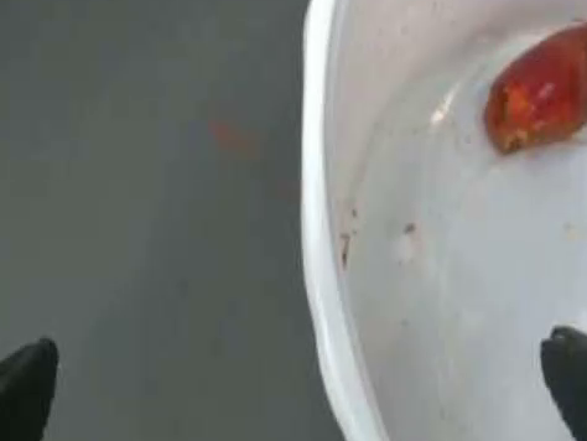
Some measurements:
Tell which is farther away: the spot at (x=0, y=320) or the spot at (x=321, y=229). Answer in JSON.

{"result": "spot at (x=0, y=320)"}

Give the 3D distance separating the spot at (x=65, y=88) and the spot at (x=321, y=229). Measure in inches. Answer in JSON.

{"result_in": 5.8}

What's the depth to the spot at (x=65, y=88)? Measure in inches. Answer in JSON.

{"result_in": 9.1}

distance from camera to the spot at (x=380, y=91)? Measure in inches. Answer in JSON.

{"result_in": 8.9}

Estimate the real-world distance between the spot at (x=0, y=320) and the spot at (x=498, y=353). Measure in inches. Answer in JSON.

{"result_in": 7.0}

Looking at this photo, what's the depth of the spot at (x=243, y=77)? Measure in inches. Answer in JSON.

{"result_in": 9.5}

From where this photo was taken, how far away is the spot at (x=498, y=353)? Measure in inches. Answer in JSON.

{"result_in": 8.6}

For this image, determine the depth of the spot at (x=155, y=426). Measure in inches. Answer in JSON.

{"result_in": 7.8}

